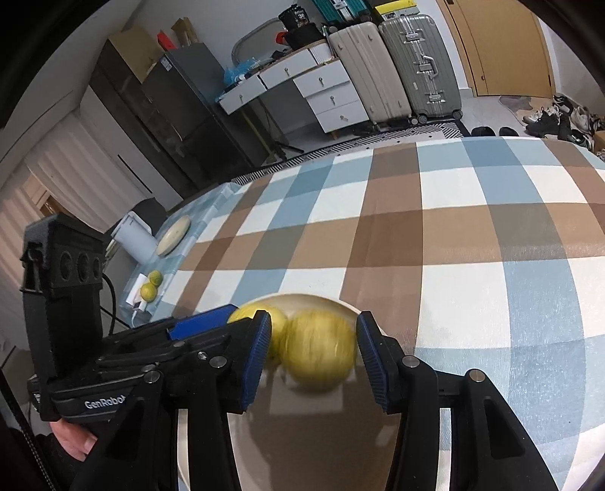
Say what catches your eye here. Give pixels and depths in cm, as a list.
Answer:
- plate (321, 453): 11.3 cm

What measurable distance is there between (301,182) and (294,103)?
218.0cm

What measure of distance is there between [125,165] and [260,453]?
152.68 inches

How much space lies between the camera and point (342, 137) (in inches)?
66.88

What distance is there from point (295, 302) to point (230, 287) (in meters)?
0.126

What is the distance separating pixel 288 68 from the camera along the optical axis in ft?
4.109

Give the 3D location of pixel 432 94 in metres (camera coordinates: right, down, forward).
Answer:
(0.792, -1.106, 1.091)

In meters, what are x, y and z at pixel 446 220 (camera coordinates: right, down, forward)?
(0.121, -0.037, 0.183)

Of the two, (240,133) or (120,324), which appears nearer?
(120,324)

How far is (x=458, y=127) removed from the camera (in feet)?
3.579

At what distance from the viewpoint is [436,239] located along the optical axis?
17.8 cm

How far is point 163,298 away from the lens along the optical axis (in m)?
0.359

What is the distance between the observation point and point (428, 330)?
0.138m

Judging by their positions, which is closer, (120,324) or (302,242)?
(302,242)

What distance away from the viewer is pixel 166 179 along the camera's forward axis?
2.774m

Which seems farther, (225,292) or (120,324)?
(120,324)

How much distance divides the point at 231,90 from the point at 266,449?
7.195 ft

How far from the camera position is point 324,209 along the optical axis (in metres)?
0.279
